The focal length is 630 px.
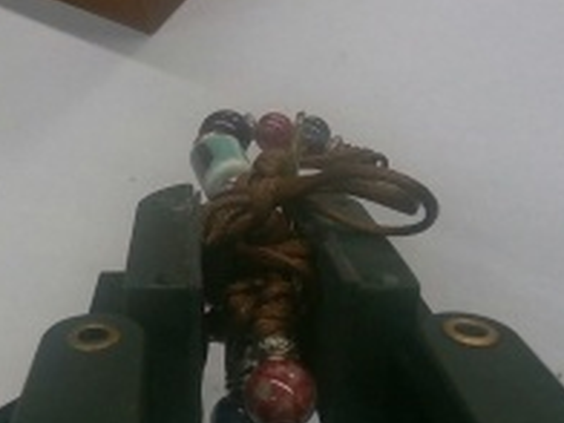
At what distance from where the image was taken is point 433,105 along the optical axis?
208mm

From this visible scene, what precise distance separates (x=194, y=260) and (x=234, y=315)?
0.013 meters

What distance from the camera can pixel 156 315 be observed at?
0.253 ft

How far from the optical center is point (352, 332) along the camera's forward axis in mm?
79

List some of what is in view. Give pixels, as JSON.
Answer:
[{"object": "beaded bracelet", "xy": [269, 387]}]

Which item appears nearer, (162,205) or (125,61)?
(162,205)

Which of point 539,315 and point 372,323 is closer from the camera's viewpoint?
point 372,323

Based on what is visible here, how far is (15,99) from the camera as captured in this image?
19.9 centimetres

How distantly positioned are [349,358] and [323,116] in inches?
5.20

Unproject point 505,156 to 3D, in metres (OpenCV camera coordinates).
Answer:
(0.066, -0.016, 0.198)

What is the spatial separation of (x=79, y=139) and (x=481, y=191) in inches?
4.79

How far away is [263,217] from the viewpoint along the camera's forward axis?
0.319 feet

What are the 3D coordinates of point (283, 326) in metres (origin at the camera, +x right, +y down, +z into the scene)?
(0.000, 0.017, 0.091)

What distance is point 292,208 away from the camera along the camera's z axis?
100 mm

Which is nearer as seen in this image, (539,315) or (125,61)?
(539,315)

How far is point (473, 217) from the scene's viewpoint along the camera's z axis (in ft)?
0.607

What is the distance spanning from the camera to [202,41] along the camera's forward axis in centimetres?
21.9

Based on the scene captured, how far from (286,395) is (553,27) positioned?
196 millimetres
